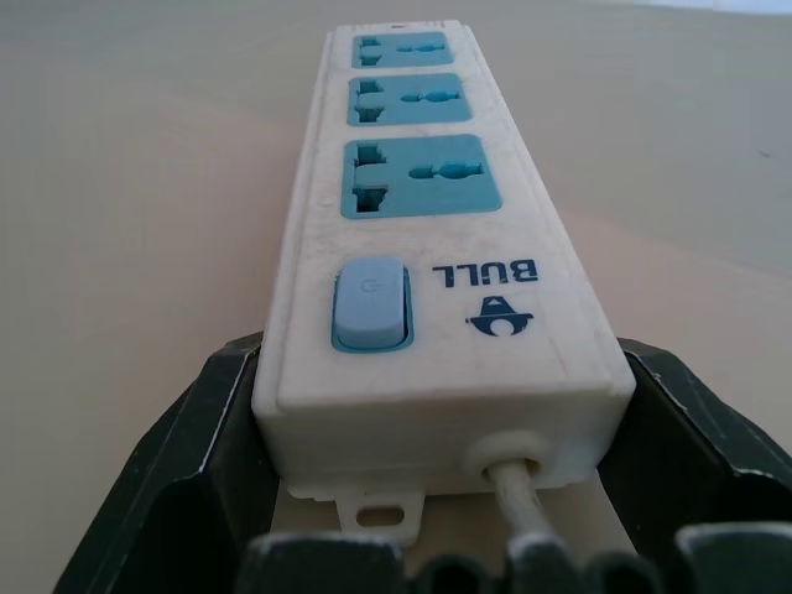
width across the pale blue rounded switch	11 millimetres.
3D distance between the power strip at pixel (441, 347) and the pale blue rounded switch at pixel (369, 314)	12 millimetres.
